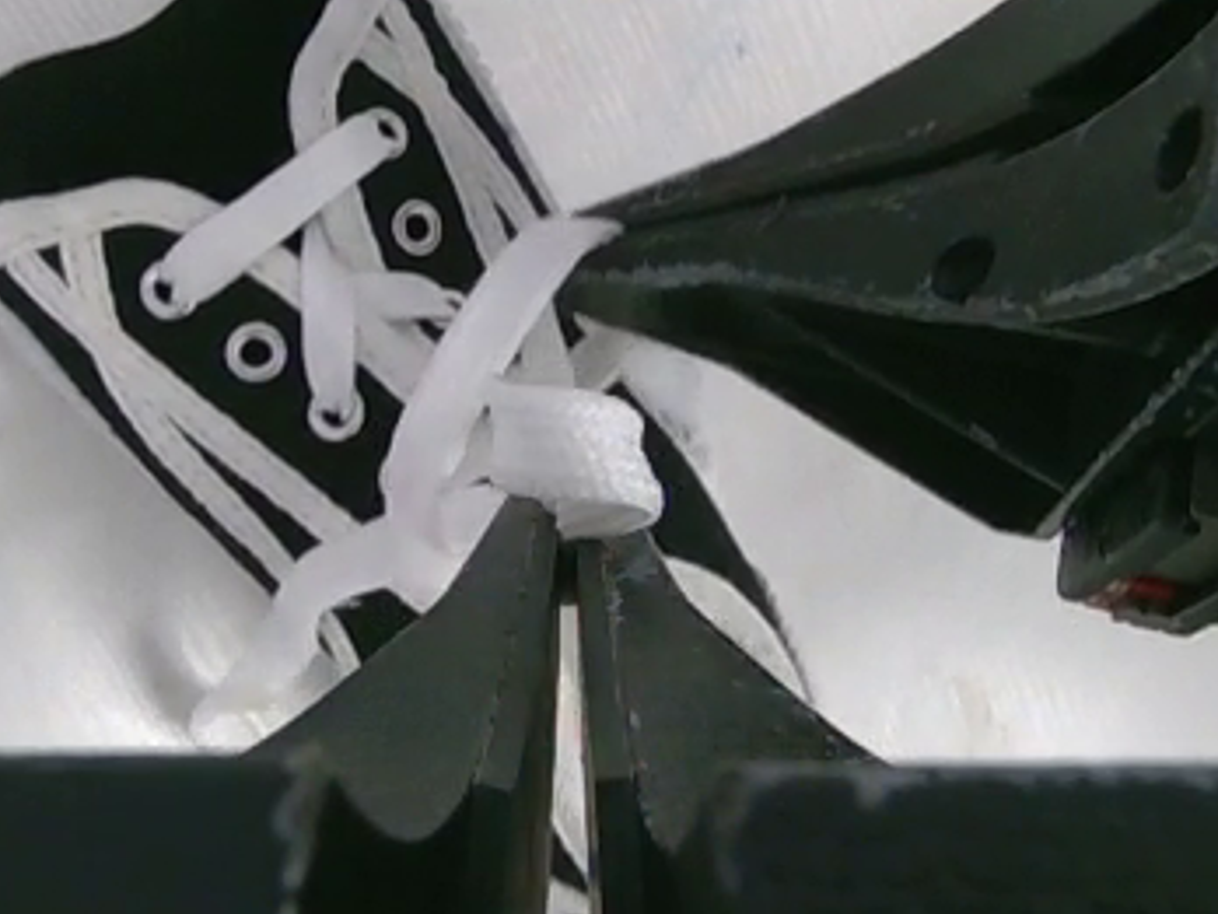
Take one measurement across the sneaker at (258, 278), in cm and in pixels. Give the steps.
True span ≈ 8.6 cm
Endpoints: (67, 387), (511, 135)
Span in pixels = sqrt((511 - 67)^2 + (387 - 135)^2) = 511 px
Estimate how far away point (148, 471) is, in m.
0.211
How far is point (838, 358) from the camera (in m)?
0.189
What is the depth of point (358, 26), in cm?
22.5
